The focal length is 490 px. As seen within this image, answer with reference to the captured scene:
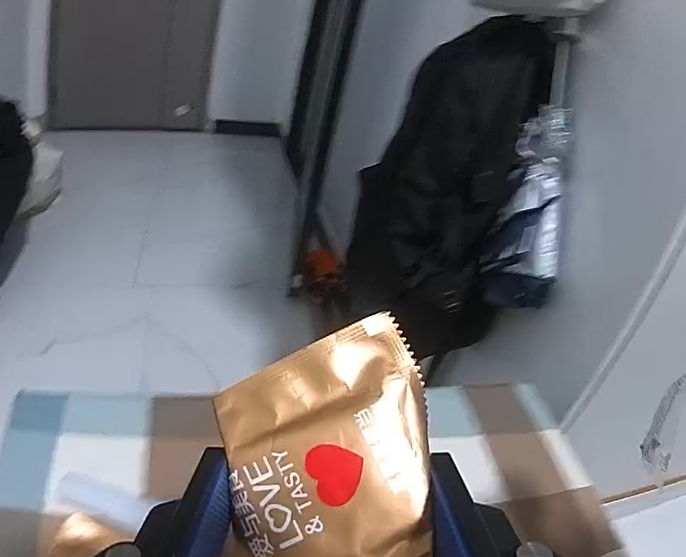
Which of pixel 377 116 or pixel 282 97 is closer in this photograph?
pixel 377 116

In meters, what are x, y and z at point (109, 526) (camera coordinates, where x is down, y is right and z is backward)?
(0.137, -0.133, -0.225)

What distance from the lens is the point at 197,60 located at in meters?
2.07

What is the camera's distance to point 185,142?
2062mm

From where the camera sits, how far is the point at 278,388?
0.11 m

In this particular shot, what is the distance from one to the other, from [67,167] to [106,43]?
736 mm

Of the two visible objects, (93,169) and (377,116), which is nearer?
(377,116)

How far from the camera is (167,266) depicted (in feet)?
3.93

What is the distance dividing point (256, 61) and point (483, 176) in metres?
1.97

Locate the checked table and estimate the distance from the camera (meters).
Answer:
[89,430], 0.279 meters

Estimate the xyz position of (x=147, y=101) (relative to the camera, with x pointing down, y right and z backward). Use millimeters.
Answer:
(-884, -928, -2116)

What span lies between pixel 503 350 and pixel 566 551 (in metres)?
0.33

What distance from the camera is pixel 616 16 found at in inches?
15.55

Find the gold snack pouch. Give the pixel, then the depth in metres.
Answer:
(325, 485), 0.098 metres

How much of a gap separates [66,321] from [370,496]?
3.421ft

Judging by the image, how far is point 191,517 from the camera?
0.08 metres

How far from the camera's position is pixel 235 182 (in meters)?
1.75

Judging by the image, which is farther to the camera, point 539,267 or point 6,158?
point 6,158

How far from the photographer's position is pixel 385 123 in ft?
3.19
